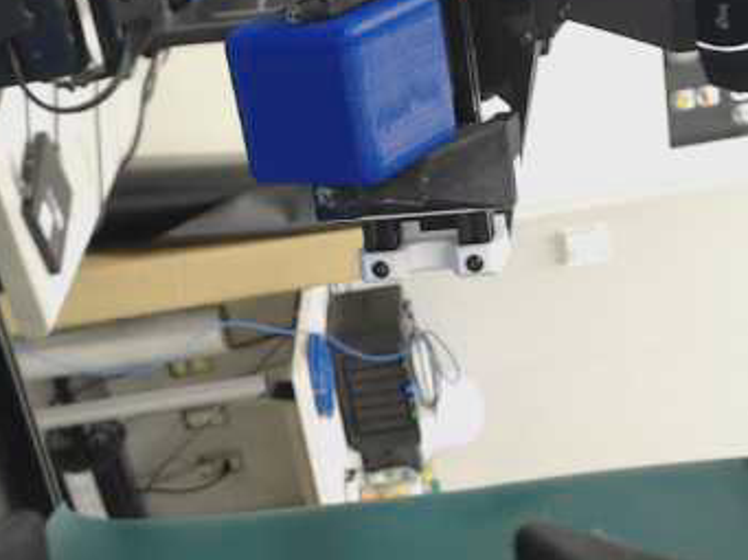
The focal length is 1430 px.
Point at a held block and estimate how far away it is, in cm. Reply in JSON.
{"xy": [341, 84], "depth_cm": 32.1}
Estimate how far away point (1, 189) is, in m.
1.135
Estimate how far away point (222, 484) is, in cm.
327.2
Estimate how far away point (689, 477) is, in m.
0.913
